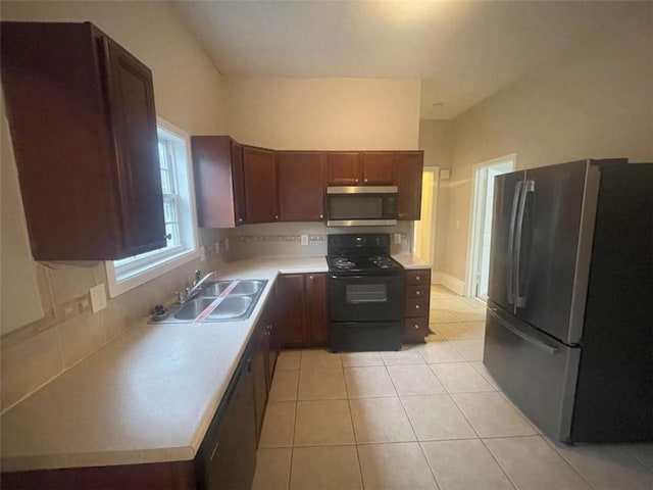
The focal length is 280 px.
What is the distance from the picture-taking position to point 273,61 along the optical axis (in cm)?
285

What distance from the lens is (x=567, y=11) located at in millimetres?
2141

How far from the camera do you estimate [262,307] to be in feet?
6.16

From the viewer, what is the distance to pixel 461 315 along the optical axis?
383cm

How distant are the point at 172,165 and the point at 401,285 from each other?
2315 millimetres

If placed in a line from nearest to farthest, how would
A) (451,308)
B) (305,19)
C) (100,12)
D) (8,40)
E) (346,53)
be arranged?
(8,40) → (100,12) → (305,19) → (346,53) → (451,308)

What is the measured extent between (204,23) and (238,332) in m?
2.40

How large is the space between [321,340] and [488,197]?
3161 millimetres

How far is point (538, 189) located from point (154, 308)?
2.56m

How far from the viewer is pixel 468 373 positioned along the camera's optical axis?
102 inches

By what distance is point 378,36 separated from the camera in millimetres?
2424

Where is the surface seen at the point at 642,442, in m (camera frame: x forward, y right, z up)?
(1.80, 2.02, -1.26)

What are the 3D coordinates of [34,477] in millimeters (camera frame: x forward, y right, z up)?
(805, -836, -664)

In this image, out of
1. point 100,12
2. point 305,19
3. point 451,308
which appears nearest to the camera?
point 100,12

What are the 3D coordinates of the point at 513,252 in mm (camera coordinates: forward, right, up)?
(2016, 1341, -55)

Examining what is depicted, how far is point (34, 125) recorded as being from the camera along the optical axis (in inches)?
37.3

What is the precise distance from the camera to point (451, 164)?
189 inches

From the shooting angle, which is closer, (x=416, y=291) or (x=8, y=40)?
(x=8, y=40)

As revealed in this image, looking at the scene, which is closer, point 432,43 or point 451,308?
point 432,43

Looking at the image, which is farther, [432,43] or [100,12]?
[432,43]

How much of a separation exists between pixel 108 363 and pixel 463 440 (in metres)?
2.09

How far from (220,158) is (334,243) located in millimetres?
1569

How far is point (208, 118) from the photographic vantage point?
2.70 meters
